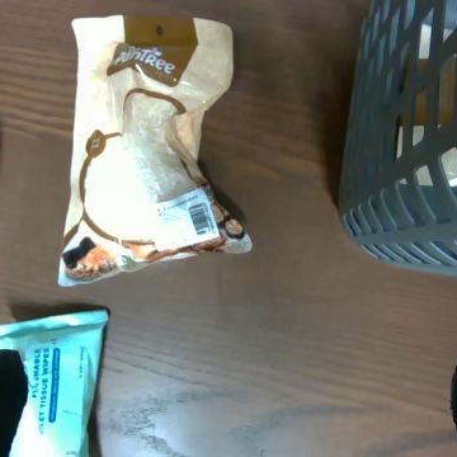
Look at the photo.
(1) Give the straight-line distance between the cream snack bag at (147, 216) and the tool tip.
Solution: Approximately 0.235 metres.
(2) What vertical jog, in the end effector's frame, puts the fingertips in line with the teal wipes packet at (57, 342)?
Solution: It's 0.134 metres down in the gripper's frame.
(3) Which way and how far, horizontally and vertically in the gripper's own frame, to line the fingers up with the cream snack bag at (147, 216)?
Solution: The gripper should go 0.055 metres left and 0.060 metres down.
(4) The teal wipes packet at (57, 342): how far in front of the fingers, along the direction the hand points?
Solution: 0.162 metres more.
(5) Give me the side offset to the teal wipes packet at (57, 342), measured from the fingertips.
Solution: 0.118 metres left, approximately.
